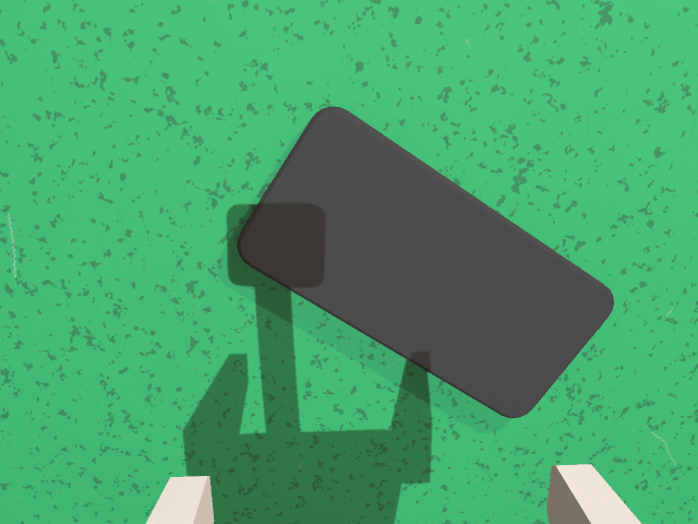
what depth is the phone located at (421, 265) at
Give it in cm.
26.2 cm
Let me know the depth of pixel (466, 214). Give it in cm.
25.6 cm
What's the depth to pixel (461, 235), in cm?
25.9 cm
